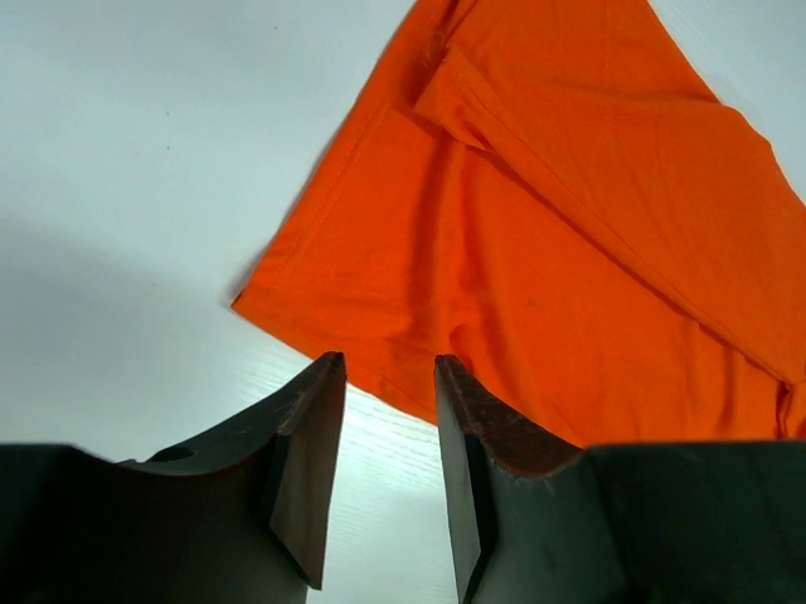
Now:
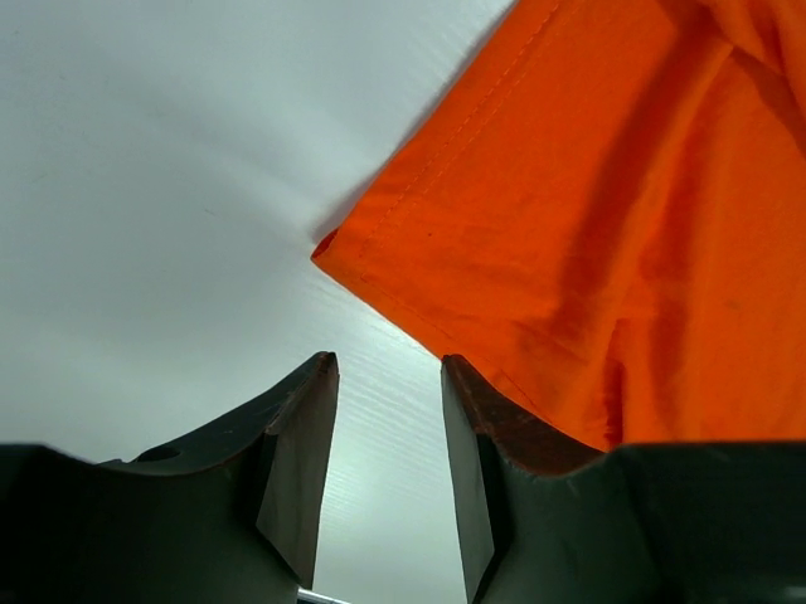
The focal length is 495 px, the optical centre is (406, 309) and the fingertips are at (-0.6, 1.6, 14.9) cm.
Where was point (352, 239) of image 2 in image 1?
[257, 289]
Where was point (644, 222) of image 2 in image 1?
[448, 252]
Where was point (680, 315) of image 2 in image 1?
[494, 312]
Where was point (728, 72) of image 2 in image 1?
[472, 158]
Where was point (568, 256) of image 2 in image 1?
[408, 284]
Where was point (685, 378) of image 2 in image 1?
[512, 359]
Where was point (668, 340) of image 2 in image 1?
[492, 332]
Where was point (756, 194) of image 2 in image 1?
[517, 227]
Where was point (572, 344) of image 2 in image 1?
[425, 343]
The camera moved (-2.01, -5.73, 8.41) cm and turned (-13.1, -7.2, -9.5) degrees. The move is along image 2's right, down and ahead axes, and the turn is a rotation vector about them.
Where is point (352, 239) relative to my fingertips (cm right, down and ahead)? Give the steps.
Match in image 1: (257, 289)
Lens distortion: small
Without the rotation = (257, 289) rotated by (13.1, 7.2, 9.5) degrees = (333, 155)
Disparity in y = 155 − 239 = -84 px
Pixels from centre = 155 − 309 = -154 px
Depth = (focal length × move down − pixels from centre × move ahead) / disparity = (495 × (-5.73) − (-154) × 8.41) / (-84) = (-2836.35 − (-1295.14)) / (-84) = -1541.21 / (-84) = 18.3 cm
Right of the camera = (x − centre x) × depth / focal length = (352 − 406) × 18.3 / 495 = -2.0 cm
Down from the camera = (y − centre y) × depth / focal length = (239 − 309) × 18.3 / 495 = -2.6 cm
From the fingertips = (right, down, depth) − fingertips = (-2.0, -2.6, 18.3) − (-0.6, 1.6, 14.9) = (-1.4, -4.2, 3.4) cm
Is that point where the fingertips would close? no
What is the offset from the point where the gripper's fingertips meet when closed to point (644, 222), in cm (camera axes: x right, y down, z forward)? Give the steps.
Match in image 1: (448, 252)
Lens distortion: small
Without the rotation = (448, 252) rotated by (13.1, 7.2, 9.5) degrees = (535, 144)
Disparity in x = 535 − 644 = -109 px
Pixels from centre = 535 − 406 = 129 px
Depth = (focal length × move right − pixels from centre × move ahead) / disparity = (495 × (-2.01) − 129 × 8.41) / (-109) = (-994.95 − 1084.89) / (-109) = -2079.84 / (-109) = 19.1 cm
Right of the camera = (x − centre x) × depth / focal length = (644 − 406) × 19.1 / 495 = 9.2 cm
Down from the camera = (y − centre y) × depth / focal length = (222 − 309) × 19.1 / 495 = -3.4 cm
From the fingertips = (right, down, depth) − fingertips = (9.2, -3.4, 19.1) − (-0.6, 1.6, 14.9) = (9.8, -5.0, 4.2) cm
Is that point where the fingertips would close? no
